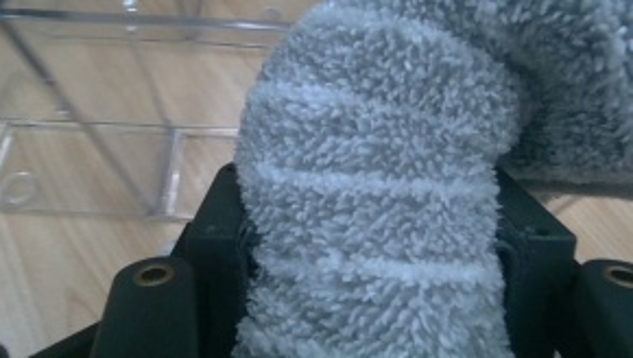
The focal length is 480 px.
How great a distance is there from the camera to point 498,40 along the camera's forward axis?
70 mm

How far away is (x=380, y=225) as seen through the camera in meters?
0.071

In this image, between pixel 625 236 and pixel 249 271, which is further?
pixel 625 236

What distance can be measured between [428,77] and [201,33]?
20.3 cm

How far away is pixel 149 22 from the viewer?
9.83 inches

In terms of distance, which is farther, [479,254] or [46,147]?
[46,147]

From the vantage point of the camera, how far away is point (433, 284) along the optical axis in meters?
0.069

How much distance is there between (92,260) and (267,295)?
14.8cm

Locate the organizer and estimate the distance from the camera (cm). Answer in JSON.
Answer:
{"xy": [73, 101], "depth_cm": 22.7}

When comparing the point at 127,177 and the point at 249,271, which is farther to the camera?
the point at 127,177

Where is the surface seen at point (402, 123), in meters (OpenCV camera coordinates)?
(0.013, -0.009, 0.072)

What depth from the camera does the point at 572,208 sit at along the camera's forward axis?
21.4cm

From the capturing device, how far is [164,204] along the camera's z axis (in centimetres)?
20.6

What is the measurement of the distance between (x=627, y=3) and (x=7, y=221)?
224mm

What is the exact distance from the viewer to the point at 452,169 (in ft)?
0.240

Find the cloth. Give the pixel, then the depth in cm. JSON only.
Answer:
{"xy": [400, 123], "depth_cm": 7.2}

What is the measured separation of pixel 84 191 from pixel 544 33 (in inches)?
7.72

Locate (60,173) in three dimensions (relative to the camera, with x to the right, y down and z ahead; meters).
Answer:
(-0.114, -0.002, 0.211)

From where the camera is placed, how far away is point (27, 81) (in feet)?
0.758
